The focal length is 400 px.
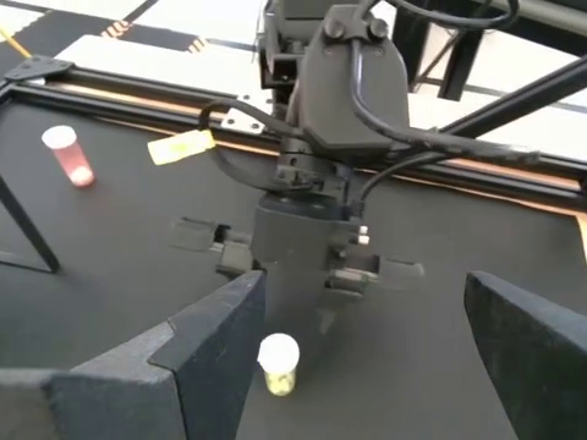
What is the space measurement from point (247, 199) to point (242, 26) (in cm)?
231.6

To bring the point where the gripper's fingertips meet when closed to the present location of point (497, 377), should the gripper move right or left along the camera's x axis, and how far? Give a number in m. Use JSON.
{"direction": "right", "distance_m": 0.026}

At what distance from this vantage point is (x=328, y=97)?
0.21 meters

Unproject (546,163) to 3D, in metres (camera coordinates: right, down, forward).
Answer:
(0.306, -0.069, 0.453)

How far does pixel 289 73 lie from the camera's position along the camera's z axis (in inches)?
10.95

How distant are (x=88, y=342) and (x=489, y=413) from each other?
1.070 ft

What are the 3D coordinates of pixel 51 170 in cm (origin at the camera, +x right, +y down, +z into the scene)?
(-26.7, -5.5, 46.3)

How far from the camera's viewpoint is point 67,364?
1.064 feet

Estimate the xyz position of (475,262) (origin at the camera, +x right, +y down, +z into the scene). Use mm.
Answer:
(183, 43, 384)

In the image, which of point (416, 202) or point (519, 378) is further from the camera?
point (416, 202)

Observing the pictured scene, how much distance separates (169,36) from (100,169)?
85.87 inches

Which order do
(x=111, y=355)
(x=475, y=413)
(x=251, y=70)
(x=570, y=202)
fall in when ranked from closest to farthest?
(x=111, y=355) → (x=475, y=413) → (x=570, y=202) → (x=251, y=70)

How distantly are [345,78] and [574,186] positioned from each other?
1.267ft

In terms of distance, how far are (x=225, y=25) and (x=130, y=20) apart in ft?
1.84

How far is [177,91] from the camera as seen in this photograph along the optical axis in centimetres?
53.3

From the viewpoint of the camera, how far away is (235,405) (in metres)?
0.09

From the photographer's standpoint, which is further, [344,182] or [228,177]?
[228,177]

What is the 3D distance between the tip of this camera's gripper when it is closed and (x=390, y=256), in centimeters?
29.2

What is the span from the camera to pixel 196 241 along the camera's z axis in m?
0.28

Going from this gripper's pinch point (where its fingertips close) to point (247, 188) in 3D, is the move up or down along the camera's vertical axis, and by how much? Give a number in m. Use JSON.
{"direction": "up", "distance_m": 0.055}

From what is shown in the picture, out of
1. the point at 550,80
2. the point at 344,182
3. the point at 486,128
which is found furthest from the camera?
the point at 486,128

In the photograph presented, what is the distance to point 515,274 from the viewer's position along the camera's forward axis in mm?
374

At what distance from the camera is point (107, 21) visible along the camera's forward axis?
2434mm

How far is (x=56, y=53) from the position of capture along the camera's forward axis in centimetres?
217.9

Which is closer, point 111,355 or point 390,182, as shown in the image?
point 111,355

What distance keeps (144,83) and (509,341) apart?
0.56 metres

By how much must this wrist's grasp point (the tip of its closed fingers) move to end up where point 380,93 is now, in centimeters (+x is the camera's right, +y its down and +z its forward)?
(2.7, -8.6, 9.7)
